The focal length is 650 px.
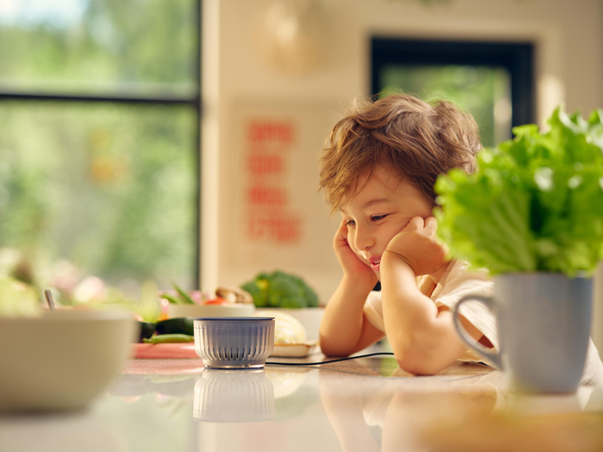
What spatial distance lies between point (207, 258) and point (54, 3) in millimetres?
1778

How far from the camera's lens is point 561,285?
1.91 ft

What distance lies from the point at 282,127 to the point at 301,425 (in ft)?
10.8

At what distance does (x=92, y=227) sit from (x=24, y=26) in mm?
1257

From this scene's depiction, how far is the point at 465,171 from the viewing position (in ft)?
4.31

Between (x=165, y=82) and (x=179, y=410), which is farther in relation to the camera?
(x=165, y=82)

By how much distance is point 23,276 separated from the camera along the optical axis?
3.64 meters

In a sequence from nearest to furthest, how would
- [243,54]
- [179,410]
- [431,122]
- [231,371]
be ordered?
[179,410], [231,371], [431,122], [243,54]

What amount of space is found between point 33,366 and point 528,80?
13.2 feet

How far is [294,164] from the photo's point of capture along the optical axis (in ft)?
12.2

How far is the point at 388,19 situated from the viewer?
380 centimetres

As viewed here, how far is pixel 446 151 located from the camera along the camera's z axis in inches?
52.4

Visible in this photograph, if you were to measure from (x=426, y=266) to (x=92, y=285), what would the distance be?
2.39 metres

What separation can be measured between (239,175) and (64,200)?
1.08 m

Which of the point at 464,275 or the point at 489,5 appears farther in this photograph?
the point at 489,5

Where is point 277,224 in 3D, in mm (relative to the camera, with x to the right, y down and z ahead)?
(-139, -7, 3676)

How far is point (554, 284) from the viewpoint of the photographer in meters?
0.58

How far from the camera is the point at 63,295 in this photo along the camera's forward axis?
2.52m

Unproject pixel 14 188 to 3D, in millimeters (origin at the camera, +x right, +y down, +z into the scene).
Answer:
(-1681, -221, 3785)

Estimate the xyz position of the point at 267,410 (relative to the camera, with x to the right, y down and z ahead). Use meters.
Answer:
(-0.03, 0.16, 0.55)

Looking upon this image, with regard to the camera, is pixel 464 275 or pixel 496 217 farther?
pixel 464 275

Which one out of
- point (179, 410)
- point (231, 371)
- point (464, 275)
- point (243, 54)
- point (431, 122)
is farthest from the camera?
point (243, 54)

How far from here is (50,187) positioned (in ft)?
12.5
